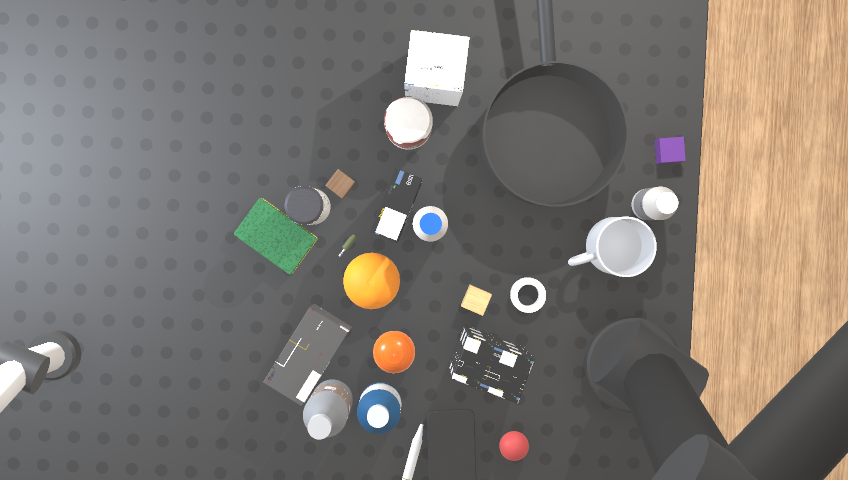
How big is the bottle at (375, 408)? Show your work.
Real size ≈ 6.0 cm
Edges: (357, 408), (400, 408)
Size in pixels = 400 - 357 = 43 px
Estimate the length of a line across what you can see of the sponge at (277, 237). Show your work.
Real size ≈ 10.1 cm
Edges: (247, 215), (304, 256)
Size in pixels = √((304 - 247)² + (256 - 215)²) = 70 px
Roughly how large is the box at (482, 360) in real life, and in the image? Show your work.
Real size ≈ 10.6 cm
Edges: (455, 350), (527, 377)
Size in pixels = √((527 - 455)² + (377 - 350)²) = 77 px
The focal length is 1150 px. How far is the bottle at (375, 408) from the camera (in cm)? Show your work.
Distance from the camera = focal length · real size / size in pixels = 1150 · 6.0 / 43 = 160.5 cm
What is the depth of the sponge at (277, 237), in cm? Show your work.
Distance from the camera = focal length · real size / size in pixels = 1150 · 10.1 / 70 = 165.9 cm
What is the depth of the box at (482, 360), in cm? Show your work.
Distance from the camera = focal length · real size / size in pixels = 1150 · 10.6 / 77 = 158.3 cm
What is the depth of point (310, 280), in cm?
168.8
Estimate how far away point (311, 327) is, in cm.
161.1
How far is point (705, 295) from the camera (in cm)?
238.6
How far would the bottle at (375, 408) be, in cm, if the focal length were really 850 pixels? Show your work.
Distance from the camera = focal length · real size / size in pixels = 850 · 6.0 / 43 = 118.6 cm
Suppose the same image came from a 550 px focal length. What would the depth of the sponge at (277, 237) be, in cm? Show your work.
Distance from the camera = focal length · real size / size in pixels = 550 · 10.1 / 70 = 79.4 cm
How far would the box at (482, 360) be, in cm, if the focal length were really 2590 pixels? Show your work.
Distance from the camera = focal length · real size / size in pixels = 2590 · 10.6 / 77 = 356.5 cm
